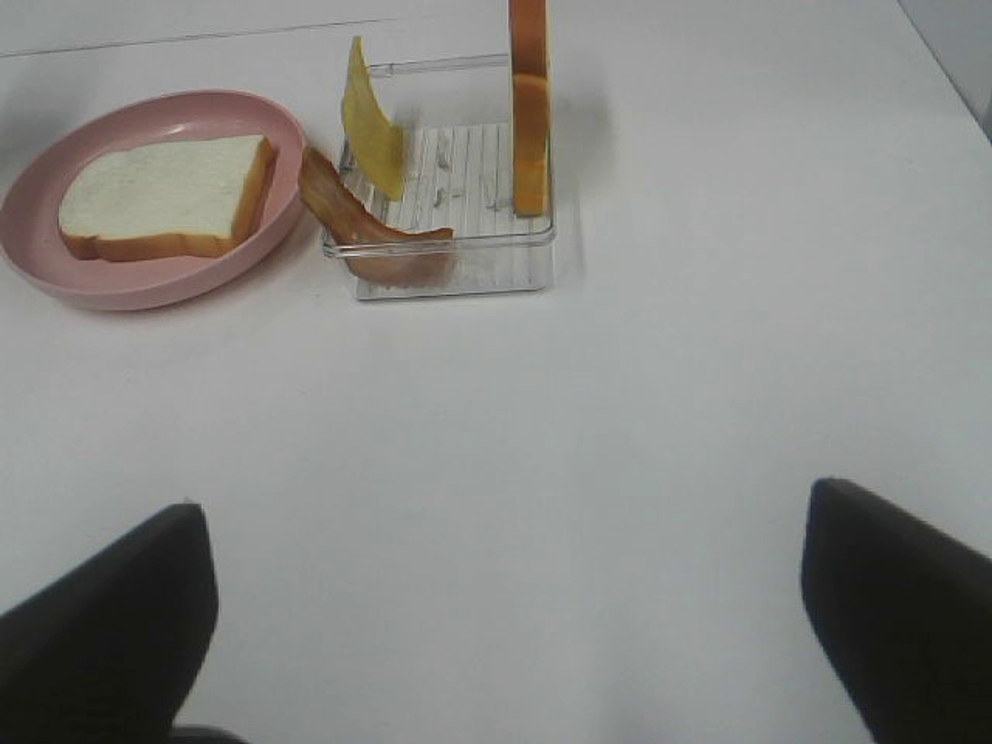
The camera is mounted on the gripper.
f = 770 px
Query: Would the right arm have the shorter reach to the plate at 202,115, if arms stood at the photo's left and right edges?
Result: No
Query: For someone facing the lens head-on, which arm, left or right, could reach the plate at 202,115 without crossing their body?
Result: Right
